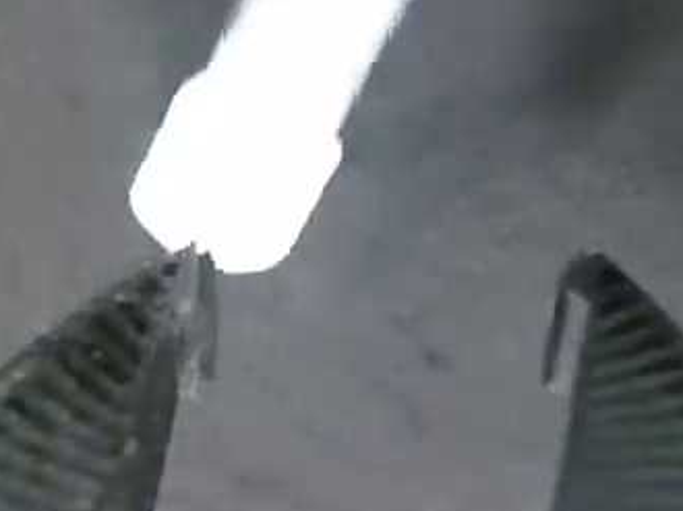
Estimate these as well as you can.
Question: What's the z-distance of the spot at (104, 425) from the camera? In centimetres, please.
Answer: Roughly 10.1 cm from the viewpoint.

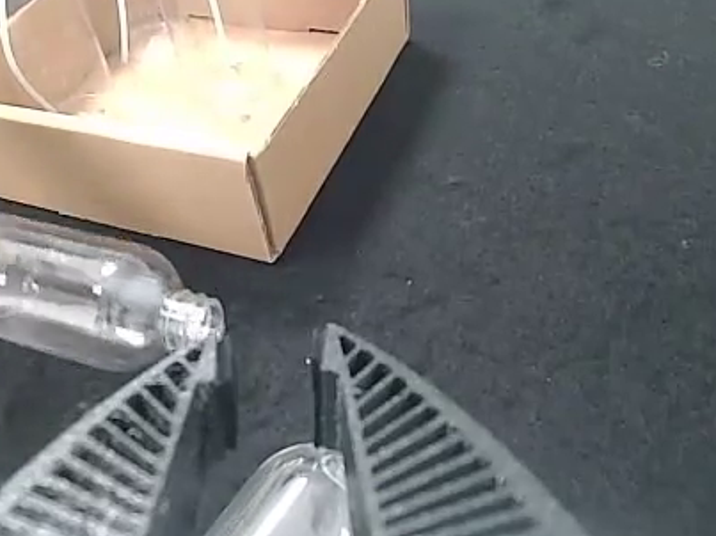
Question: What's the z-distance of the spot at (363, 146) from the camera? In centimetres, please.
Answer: Roughly 31.2 cm from the viewpoint.

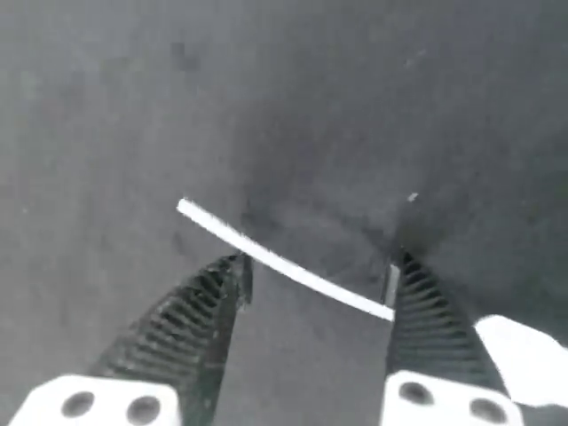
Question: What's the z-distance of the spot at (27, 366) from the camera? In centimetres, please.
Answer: Roughly 16.7 cm from the viewpoint.

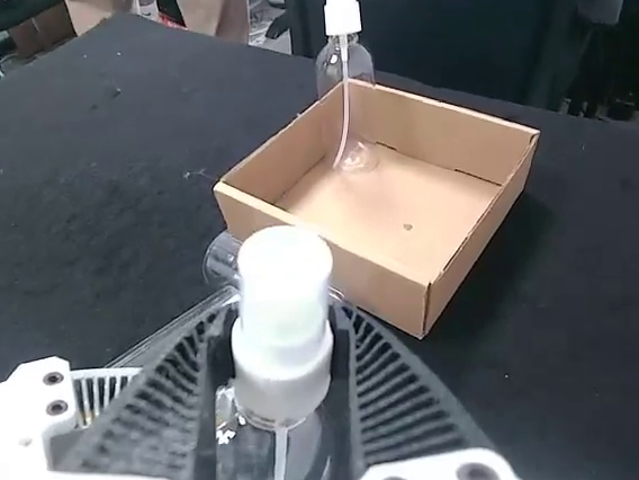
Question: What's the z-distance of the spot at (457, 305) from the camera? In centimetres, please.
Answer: Roughly 27.8 cm from the viewpoint.

